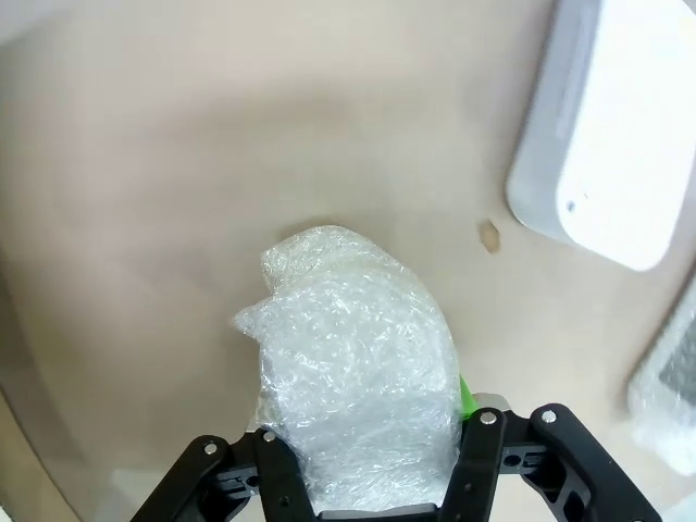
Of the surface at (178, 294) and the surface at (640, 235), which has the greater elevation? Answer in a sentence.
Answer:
The surface at (640, 235) is higher.
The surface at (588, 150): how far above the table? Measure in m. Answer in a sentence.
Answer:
Its height is 0.047 m.
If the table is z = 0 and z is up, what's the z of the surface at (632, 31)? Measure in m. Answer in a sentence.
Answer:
Its height is 0.047 m.
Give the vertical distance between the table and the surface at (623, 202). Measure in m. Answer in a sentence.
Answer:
Its height is 0.047 m.
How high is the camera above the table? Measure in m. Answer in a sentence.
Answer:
The camera is at 0.172 m.
